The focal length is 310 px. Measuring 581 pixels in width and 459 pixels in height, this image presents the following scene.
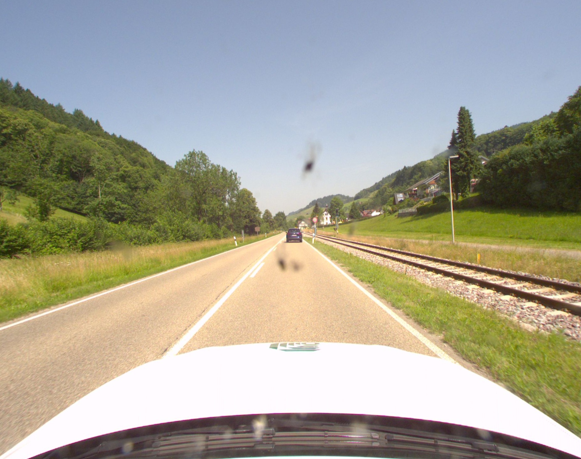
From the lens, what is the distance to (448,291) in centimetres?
793

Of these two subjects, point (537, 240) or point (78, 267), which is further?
point (537, 240)

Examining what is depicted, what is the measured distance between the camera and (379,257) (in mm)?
17862

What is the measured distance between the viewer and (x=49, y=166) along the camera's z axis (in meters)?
42.6

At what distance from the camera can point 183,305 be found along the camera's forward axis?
6389 millimetres

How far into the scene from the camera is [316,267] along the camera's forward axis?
1235 centimetres

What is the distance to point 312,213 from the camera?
125ft

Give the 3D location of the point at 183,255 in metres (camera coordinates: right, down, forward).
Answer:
(-6.18, 1.44, 17.65)

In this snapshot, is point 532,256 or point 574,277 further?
point 532,256

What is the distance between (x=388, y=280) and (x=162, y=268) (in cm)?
962

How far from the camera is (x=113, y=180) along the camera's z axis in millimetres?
55913

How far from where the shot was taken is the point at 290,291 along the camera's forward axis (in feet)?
25.4

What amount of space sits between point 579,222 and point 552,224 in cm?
198

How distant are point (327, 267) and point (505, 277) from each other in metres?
5.85

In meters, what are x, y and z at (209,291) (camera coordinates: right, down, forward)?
(-2.10, 1.57, 8.01)

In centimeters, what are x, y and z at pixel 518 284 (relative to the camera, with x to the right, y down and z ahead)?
(648, 155, 880)

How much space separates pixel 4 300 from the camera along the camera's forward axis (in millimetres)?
6729

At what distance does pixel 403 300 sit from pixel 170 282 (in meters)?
6.93

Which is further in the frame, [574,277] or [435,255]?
[435,255]

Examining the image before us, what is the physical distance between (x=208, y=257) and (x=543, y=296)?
16.1 metres

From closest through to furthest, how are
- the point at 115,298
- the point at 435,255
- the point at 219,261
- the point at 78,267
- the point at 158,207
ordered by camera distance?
the point at 115,298 < the point at 78,267 < the point at 219,261 < the point at 435,255 < the point at 158,207

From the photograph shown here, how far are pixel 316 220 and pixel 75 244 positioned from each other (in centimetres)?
2520

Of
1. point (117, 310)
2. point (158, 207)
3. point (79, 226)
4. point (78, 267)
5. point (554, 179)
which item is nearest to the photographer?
point (117, 310)
